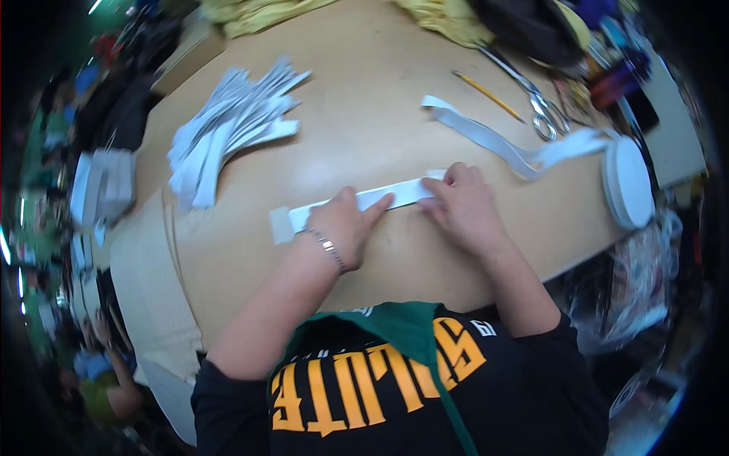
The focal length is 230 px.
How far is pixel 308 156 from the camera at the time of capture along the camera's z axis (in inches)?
13.38

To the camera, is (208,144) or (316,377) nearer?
(316,377)

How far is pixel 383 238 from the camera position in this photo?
332mm

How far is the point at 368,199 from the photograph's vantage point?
0.983ft

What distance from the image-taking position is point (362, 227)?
0.852 ft

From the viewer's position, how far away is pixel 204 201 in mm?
348

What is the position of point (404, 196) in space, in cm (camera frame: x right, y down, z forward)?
(5.7, -5.0, 31.5)

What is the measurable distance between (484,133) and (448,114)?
0.059 metres

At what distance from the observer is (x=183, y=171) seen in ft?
1.086

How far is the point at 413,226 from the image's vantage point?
1.078ft

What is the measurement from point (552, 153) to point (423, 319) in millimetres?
342

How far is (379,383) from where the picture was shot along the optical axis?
173mm

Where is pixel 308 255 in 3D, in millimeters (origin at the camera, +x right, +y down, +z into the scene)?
(-49, 21, 210)

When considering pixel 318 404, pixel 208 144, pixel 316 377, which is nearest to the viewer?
pixel 318 404

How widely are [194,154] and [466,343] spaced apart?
0.482 metres

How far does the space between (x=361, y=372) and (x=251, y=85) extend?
45.8cm

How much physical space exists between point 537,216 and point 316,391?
1.273 ft

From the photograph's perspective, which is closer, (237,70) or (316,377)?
(316,377)

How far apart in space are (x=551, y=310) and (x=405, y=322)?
0.194 meters

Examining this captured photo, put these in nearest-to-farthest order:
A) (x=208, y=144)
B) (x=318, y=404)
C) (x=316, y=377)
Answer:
1. (x=318, y=404)
2. (x=316, y=377)
3. (x=208, y=144)

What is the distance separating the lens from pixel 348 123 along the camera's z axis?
1.085 ft

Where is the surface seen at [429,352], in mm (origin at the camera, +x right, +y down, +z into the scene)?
(60, 105, 182)
